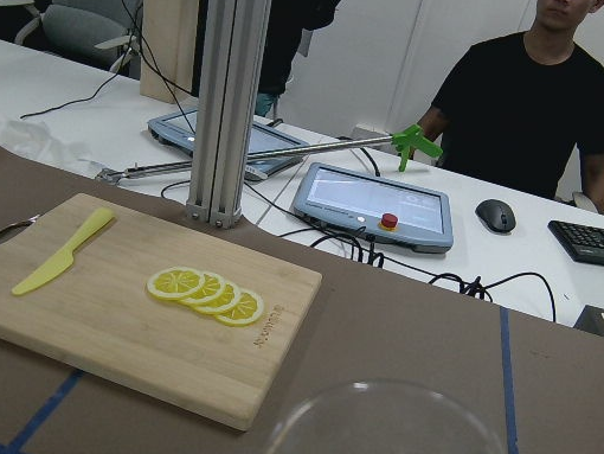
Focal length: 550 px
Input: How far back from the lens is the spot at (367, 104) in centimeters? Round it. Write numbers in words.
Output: two hundred fifty-nine centimetres
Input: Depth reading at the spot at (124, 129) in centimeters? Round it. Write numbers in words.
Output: one hundred nineteen centimetres
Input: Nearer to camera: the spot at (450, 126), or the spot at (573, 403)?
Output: the spot at (573, 403)
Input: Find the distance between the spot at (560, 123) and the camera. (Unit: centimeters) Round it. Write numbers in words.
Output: one hundred sixty centimetres
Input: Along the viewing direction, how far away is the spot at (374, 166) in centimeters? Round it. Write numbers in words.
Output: one hundred twenty-four centimetres
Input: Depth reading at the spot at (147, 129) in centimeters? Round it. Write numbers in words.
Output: one hundred twenty-two centimetres
